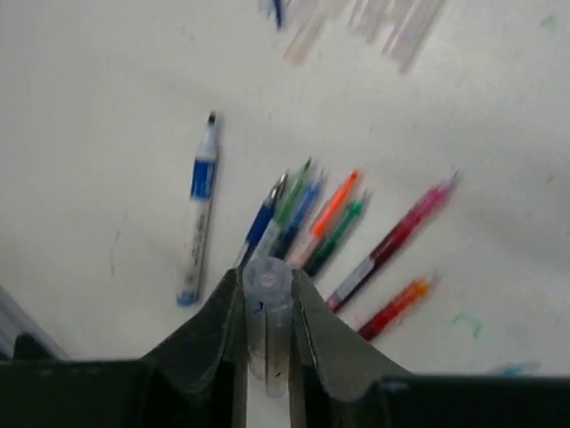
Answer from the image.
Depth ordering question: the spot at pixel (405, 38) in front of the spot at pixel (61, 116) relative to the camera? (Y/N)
Y
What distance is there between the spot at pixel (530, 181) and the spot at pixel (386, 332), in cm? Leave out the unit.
11.1
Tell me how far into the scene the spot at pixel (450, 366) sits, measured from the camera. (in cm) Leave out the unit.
26.0
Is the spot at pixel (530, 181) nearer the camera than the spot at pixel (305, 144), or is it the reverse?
spot at pixel (530, 181)
